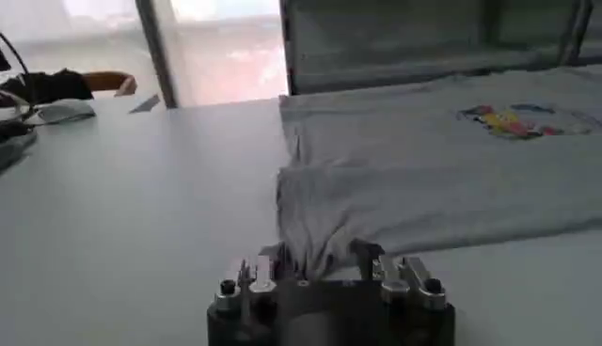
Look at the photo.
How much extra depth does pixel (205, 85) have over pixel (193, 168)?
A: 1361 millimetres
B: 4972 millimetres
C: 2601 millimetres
A: 1361 millimetres
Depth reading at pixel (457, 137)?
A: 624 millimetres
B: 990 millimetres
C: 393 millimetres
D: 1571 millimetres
C: 393 millimetres
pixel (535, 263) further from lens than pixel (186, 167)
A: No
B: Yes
A: No
